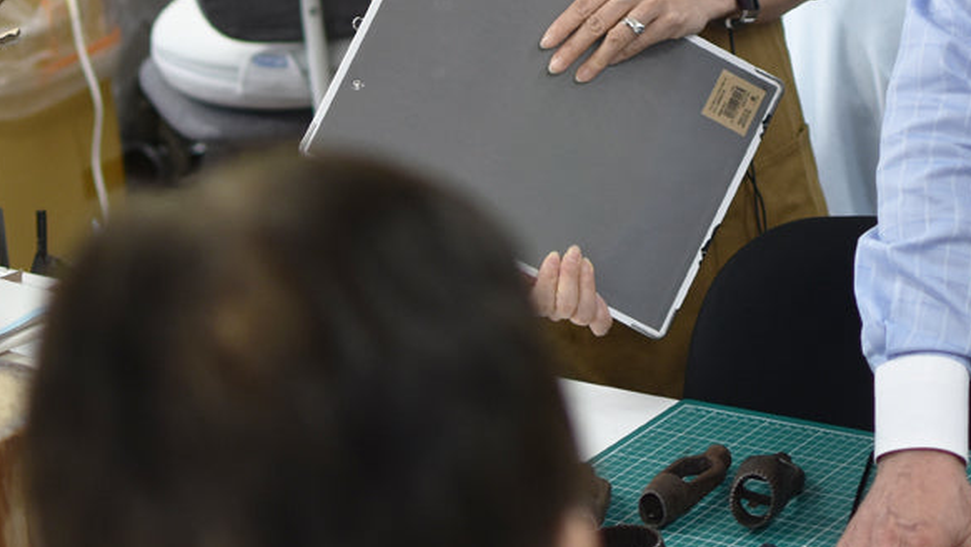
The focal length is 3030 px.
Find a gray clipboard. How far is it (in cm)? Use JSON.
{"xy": [537, 122], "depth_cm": 221.6}
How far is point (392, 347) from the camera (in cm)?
130.5
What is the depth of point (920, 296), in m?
2.033
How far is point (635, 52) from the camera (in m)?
2.238
